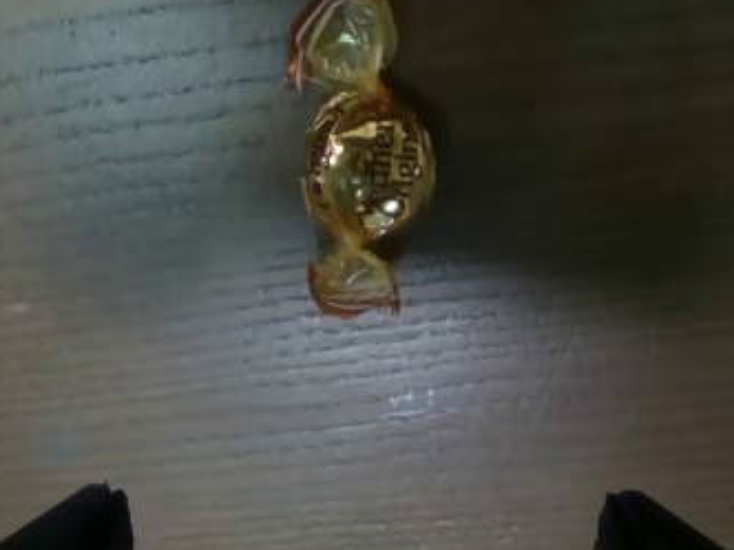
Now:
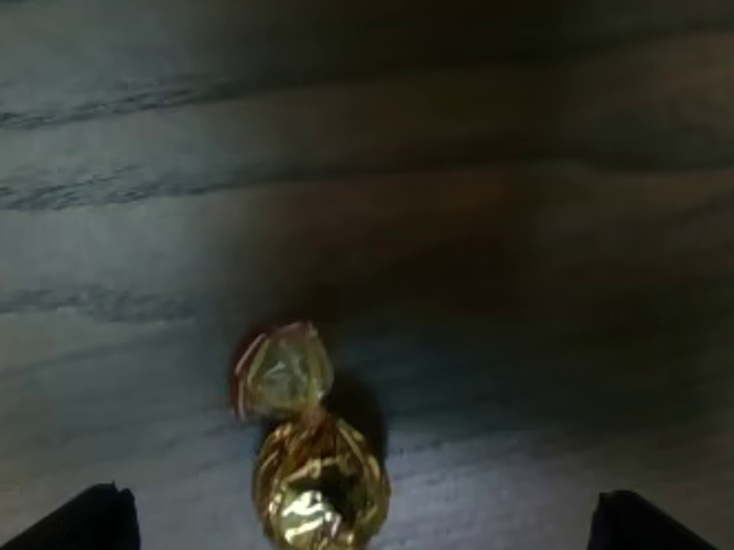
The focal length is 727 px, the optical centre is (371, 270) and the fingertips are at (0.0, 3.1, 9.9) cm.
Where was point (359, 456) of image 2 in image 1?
[413, 127]
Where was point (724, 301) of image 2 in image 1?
out of view
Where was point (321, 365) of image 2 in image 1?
[386, 30]
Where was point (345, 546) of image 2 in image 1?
[386, 215]
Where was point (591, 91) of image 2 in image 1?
out of view
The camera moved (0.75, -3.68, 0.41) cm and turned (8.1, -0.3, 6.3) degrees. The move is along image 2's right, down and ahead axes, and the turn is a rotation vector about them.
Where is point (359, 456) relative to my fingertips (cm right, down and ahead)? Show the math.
Match in image 1: (413, 127)
Lens distortion: small
With the camera's turn undone = (413, 127) rotated by (-8.1, 0.3, -6.3) degrees = (406, 227)
Disparity in y = 227 - 456 = -229 px
Pixels from centre = 227 - 270 = -43 px
Depth = (focal length × move down - pixels from centre × move ahead) / disparity = (727 × (-3.68) - (-43) × 0.41) / (-229) = (-2675.36 - (-17.63)) / (-229) = -2657.73 / (-229) = 11.6 cm
Right of the camera = (x - centre x) × depth / focal length = (359 - 371) × 11.6 / 727 = -0.2 cm
Down from the camera = (y - centre y) × depth / focal length = (456 - 270) × 11.6 / 727 = 3.0 cm
From the fingertips = (right, down, depth) - fingertips = (-0.2, 3.0, 11.6) - (0.0, 3.1, 9.9) = (-0.2, -0.1, 1.7) cm
Is that point where the fingertips would close? maybe
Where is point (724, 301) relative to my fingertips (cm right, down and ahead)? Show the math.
Match in image 1: out of view, so can't triangulate
Depth by eye ≈ 12.1 cm
Right of the camera = (x - centre x) × depth / focal length = (724 - 371) × 12.1 / 727 = 5.9 cm
Down from the camera = (y - centre y) × depth / focal length = (301 - 270) × 12.1 / 727 = 0.5 cm
From the fingertips = (right, down, depth) - fingertips = (5.9, 0.5, 12.1) - (0.0, 3.1, 9.9) = (5.9, -2.6, 2.2) cm
Is that point where the fingertips would close? no
